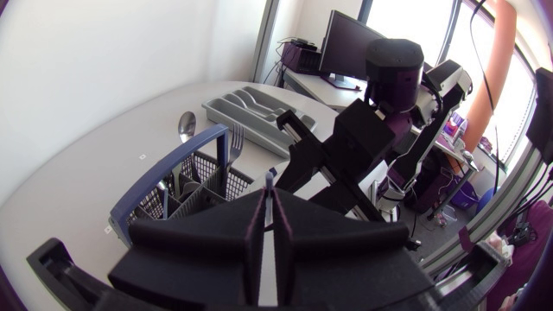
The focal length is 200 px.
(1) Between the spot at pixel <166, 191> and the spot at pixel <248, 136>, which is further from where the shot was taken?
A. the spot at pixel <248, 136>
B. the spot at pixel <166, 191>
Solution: A.
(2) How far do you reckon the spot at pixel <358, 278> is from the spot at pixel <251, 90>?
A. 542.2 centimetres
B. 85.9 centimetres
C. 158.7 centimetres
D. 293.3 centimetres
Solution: B.
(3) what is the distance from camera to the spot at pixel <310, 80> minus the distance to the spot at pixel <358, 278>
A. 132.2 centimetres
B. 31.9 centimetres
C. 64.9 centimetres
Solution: A.
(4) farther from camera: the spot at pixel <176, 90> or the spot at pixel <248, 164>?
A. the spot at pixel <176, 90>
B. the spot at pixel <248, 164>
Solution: A.
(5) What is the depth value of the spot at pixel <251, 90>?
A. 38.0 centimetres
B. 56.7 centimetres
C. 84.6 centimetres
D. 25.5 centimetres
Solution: C.
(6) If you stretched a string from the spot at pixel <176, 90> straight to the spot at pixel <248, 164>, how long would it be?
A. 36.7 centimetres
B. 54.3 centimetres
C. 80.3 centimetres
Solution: B.
